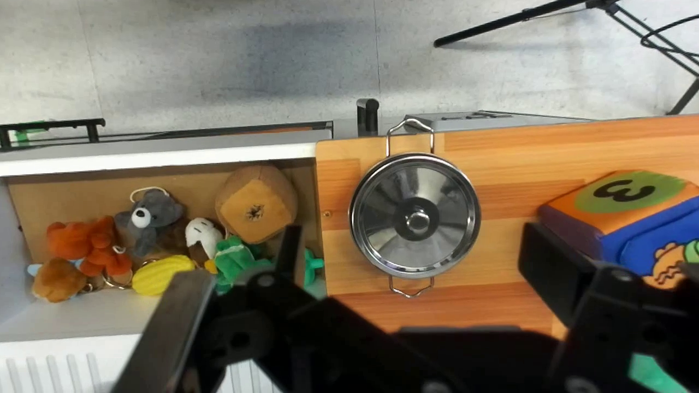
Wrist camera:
* **less depth (the point at (x=512, y=193) vs the point at (x=238, y=70)):** the point at (x=512, y=193)
* **distance from the point at (x=129, y=44) to the point at (x=651, y=140):** 93.5 centimeters
* **camera-to-point at (x=341, y=72) distance:** 89.1 centimeters
* **the point at (x=651, y=140) distance from lens:** 33.3 centimeters
* **point-to-point distance the point at (x=627, y=60)–the point at (x=512, y=193):** 80.2 centimeters
* **3D distance between the point at (x=341, y=72) and the point at (x=444, y=69):** 23.1 centimeters
* **the point at (x=129, y=44) z-depth:** 85.9 centimeters
